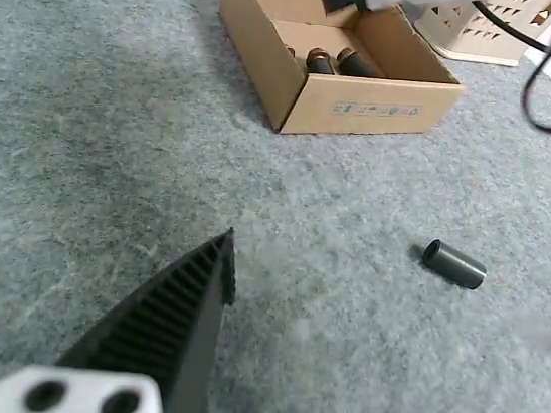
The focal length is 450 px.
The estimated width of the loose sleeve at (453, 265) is 1.9 cm.
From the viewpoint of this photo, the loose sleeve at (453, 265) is 27.9 cm away.
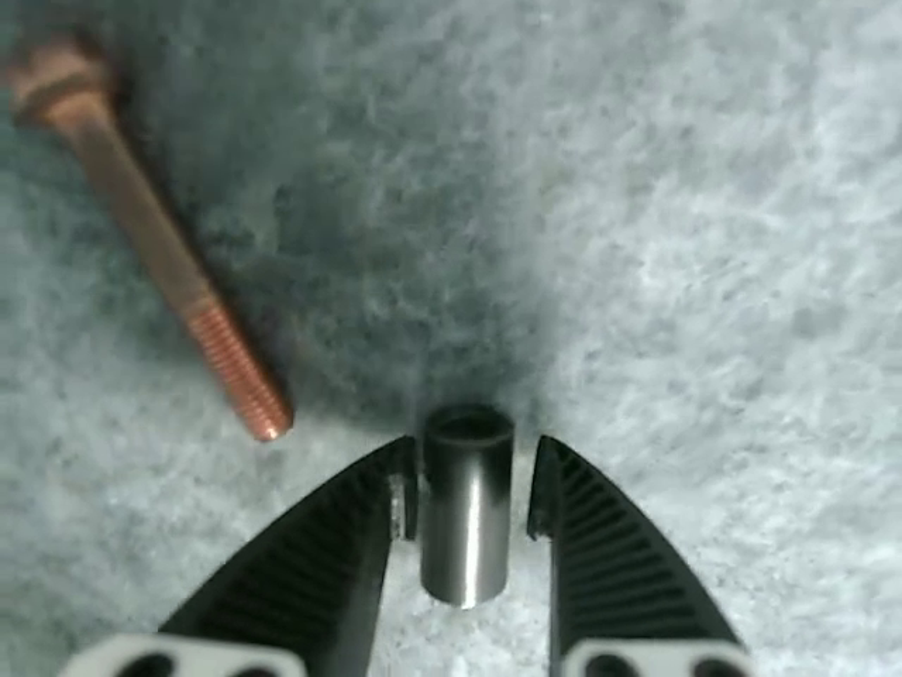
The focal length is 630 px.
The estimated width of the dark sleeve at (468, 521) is 1.6 cm.
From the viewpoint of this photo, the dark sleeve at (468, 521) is 11.1 cm away.
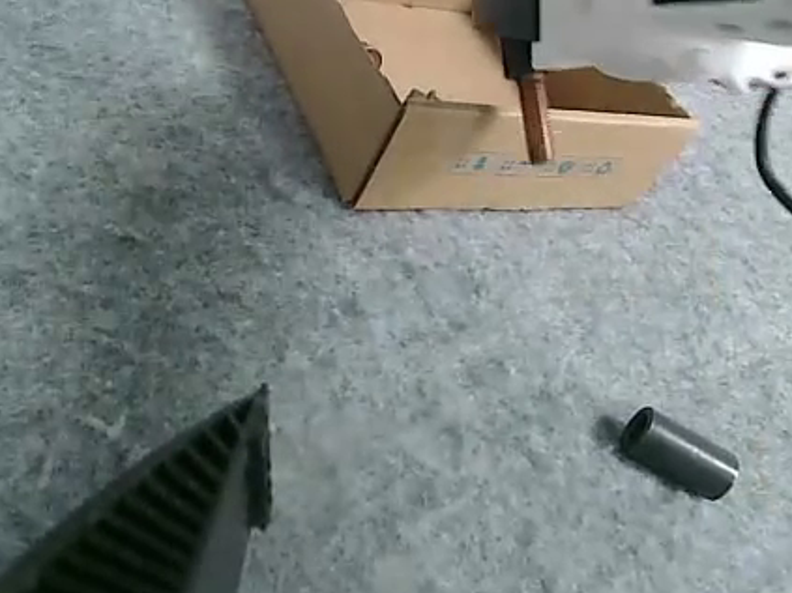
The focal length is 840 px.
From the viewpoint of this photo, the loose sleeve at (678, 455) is 27.8 cm away.
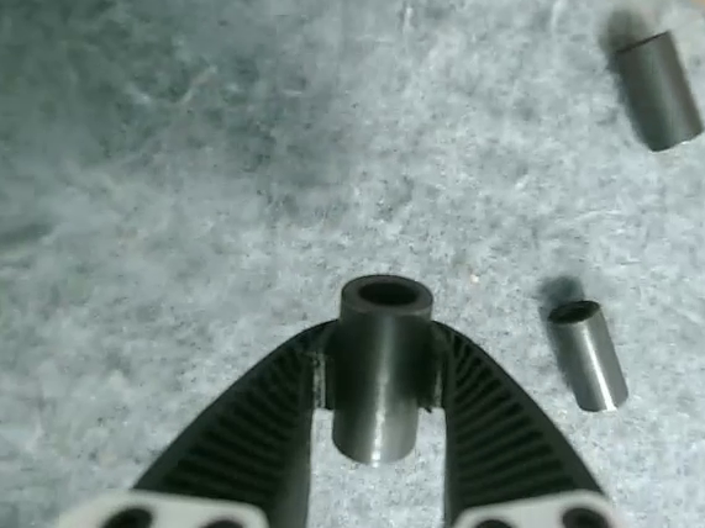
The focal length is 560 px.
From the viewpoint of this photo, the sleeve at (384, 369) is 11.3 cm away.
